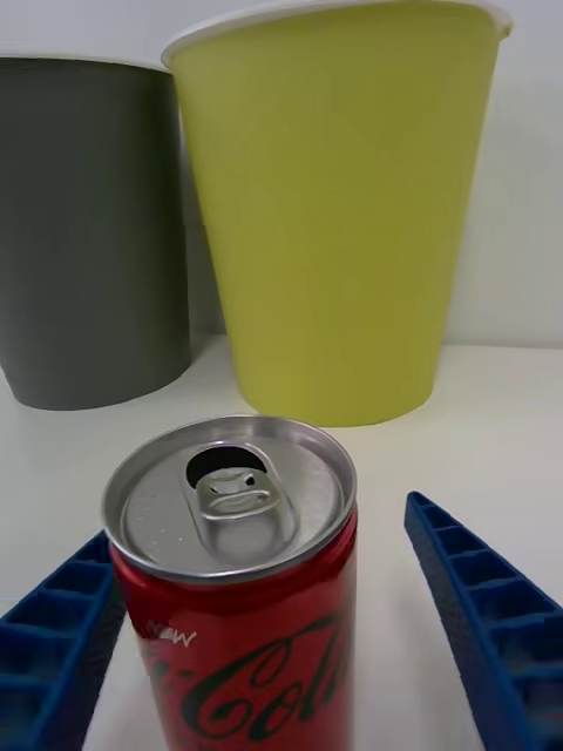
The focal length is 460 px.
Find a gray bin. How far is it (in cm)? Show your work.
Position in the image: (88, 223)
Opposite edges: (94, 62), (94, 405)
Apparent size = 405 - 62 = 343 px
Actual size ~ 22.7 cm
Depth = focal length * actual size / apparent size = 460 * 22.7 / 343 = 30.4 cm
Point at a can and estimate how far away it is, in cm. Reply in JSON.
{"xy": [233, 575], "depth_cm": 7.6}
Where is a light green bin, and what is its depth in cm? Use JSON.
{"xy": [333, 211], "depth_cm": 24.4}
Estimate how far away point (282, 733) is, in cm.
9.3
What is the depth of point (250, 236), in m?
0.265
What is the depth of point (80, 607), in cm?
10.4
